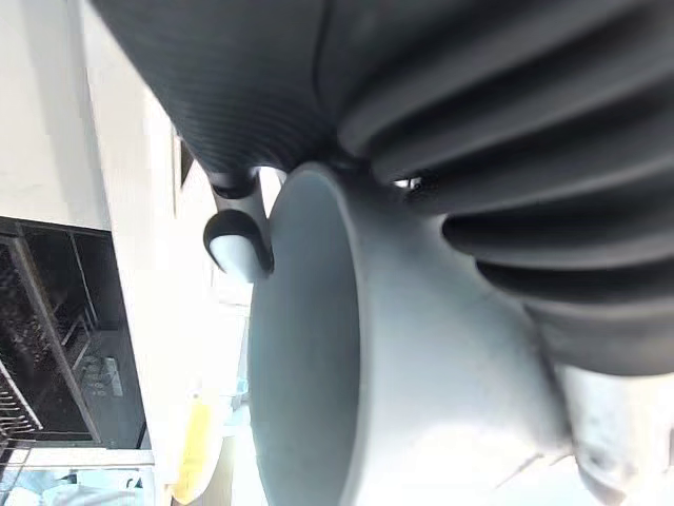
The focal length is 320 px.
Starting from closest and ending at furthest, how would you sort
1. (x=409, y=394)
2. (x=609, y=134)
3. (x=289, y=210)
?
(x=609, y=134), (x=409, y=394), (x=289, y=210)

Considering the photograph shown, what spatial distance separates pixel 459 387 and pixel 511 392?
14 millimetres

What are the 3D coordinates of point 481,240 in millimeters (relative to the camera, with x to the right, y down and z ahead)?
(27, -4, 62)

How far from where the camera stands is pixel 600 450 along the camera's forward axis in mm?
69

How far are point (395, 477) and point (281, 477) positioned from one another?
8.0 centimetres

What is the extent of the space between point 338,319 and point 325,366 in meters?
0.021

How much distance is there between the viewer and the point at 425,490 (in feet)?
0.217

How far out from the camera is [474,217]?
0.212 ft

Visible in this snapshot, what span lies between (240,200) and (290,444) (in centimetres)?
10.0

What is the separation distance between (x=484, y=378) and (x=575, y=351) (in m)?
0.018

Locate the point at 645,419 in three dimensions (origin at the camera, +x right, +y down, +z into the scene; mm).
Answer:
(58, 30, 61)

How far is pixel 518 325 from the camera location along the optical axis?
0.252 feet

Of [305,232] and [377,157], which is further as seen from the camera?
[305,232]

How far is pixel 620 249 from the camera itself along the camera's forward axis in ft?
0.154

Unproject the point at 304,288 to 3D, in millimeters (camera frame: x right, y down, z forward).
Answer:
(-19, 12, 147)

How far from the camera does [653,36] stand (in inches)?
1.33

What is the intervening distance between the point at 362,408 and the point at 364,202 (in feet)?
0.147

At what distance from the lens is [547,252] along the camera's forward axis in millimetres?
53

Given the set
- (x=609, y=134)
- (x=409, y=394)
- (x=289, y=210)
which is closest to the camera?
(x=609, y=134)

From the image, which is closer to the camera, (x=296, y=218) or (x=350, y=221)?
(x=350, y=221)

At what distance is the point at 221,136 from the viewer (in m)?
0.075

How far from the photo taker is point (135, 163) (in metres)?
0.302

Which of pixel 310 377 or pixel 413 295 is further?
pixel 310 377
